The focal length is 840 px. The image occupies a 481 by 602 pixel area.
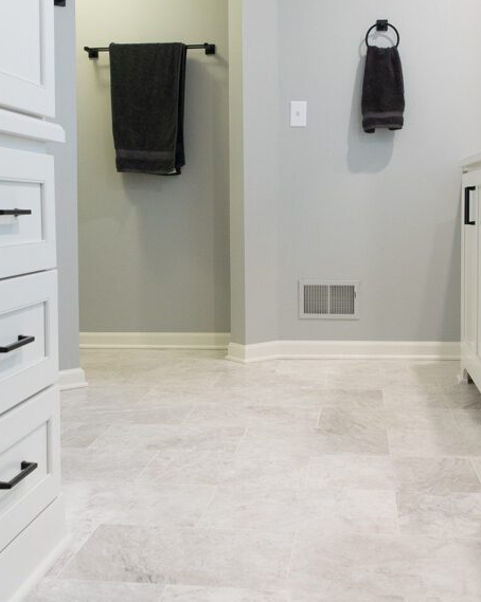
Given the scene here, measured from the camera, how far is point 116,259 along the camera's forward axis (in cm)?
420

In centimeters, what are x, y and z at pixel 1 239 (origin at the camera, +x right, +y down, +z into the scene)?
(-42, -11, 147)

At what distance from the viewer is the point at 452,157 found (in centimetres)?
382

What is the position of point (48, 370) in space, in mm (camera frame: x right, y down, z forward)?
(-384, 139, 1691)

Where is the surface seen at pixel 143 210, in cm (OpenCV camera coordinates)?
(-48, -45, 416)

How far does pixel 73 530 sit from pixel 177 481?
392mm

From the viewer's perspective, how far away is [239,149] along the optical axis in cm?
381

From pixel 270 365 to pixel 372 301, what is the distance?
1.88 ft

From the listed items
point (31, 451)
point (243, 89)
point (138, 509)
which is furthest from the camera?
point (243, 89)

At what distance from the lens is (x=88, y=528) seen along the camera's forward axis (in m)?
1.92

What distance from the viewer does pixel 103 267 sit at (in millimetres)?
4208

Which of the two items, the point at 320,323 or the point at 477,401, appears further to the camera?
the point at 320,323

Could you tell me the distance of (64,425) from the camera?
2.83m

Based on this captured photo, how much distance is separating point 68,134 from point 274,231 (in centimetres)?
113

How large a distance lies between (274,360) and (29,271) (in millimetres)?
2439

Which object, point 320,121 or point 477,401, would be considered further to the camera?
point 320,121

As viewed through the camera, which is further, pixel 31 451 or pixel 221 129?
pixel 221 129

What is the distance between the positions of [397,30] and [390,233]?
93 centimetres

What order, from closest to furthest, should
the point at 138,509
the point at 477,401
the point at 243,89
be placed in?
the point at 138,509 < the point at 477,401 < the point at 243,89

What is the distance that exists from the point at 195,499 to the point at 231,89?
226cm

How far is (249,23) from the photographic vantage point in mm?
3752

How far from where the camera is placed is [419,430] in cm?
273

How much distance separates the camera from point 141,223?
13.7 ft
